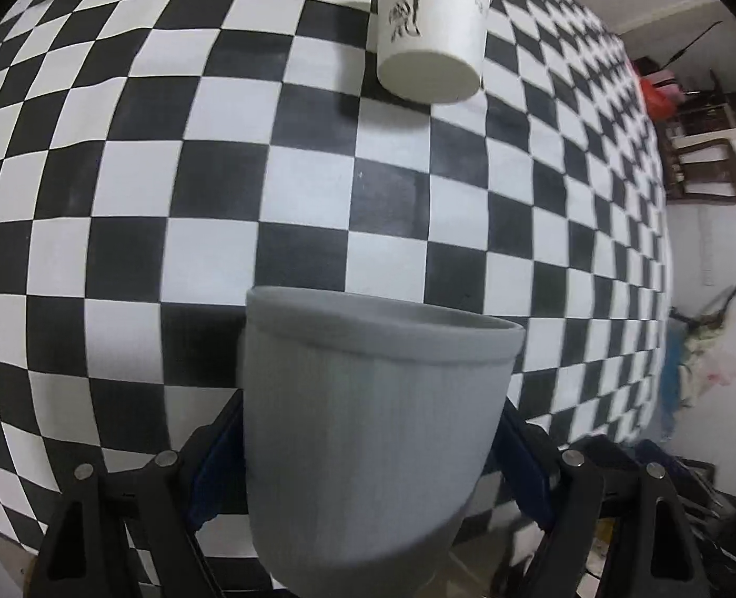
The 3D distance between the point at (280,335) and the checkered table @ (313,208) comes to 9 cm.
The 3D distance between the grey ribbed cup @ (365,445) and the point at (212,347) comes to 10 cm.
The 3D distance between the point at (208,503) and the point at (517,152) comes to 25 cm.
The 3D distance between the point at (509,245) and the point at (152,341) comes to 21 cm.
